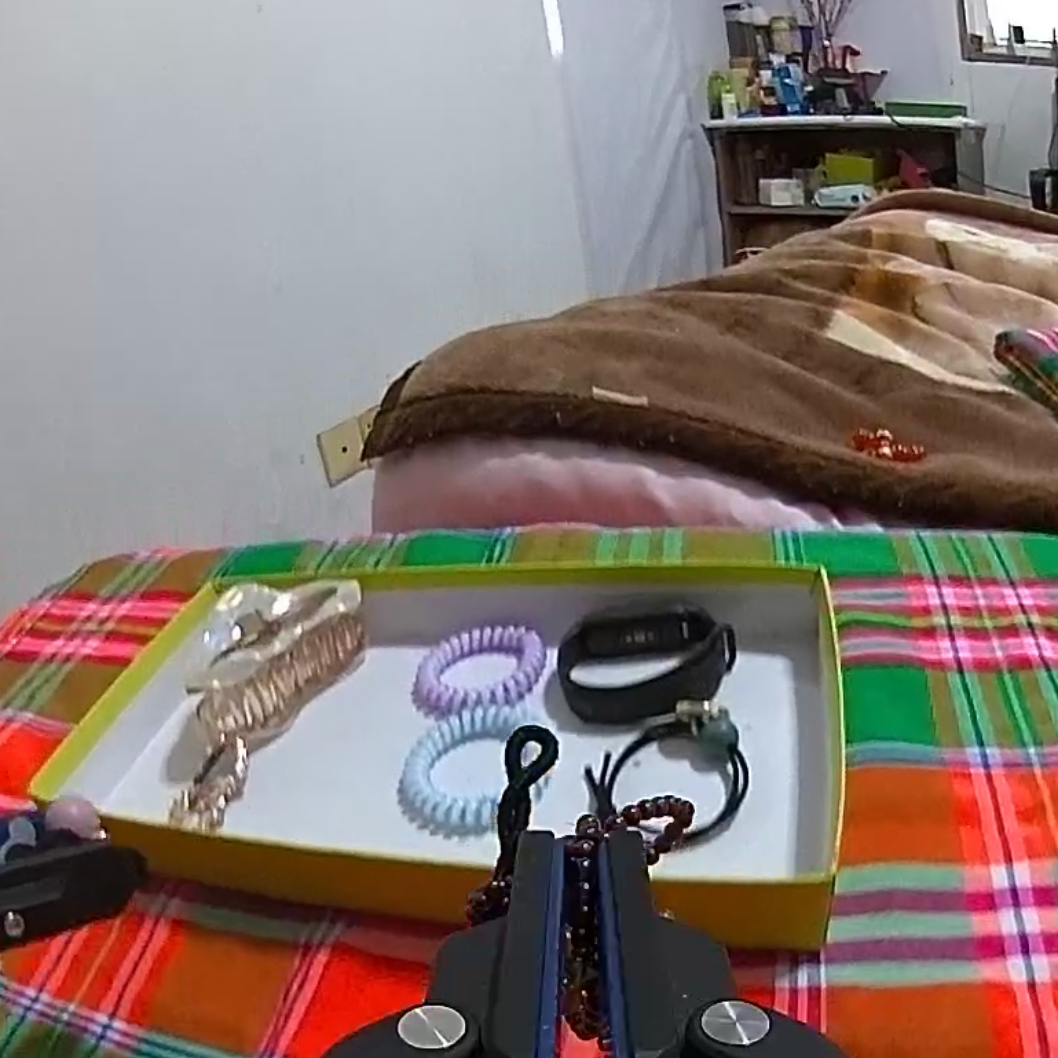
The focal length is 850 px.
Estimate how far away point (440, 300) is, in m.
1.41
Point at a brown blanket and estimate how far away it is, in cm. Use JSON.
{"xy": [749, 370], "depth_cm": 59.2}
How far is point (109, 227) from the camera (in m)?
0.88
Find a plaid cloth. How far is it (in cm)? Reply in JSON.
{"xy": [1046, 886], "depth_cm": 21.3}
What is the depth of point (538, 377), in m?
0.58
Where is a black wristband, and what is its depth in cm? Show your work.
Position in the image: (687, 637)
Edges: (558, 676), (736, 656)
Span in the image = √((736 - 558)² + (676 - 656)²) = 179 px
True span ≈ 7.1 cm
Distance = focal length × true span / span in the image = 850 × 7.1 / 179 = 33.7 cm
